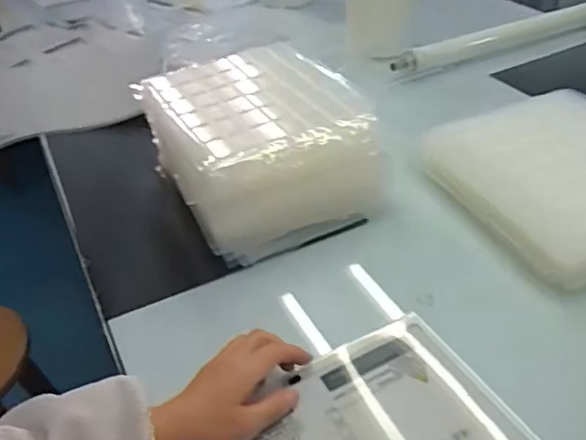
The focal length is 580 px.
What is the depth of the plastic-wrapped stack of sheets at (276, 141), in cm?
80.5
